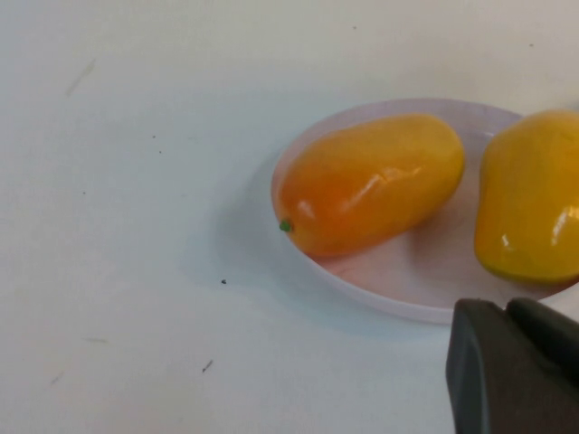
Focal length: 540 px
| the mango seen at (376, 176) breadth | 63 mm |
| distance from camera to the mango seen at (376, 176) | 264 mm |
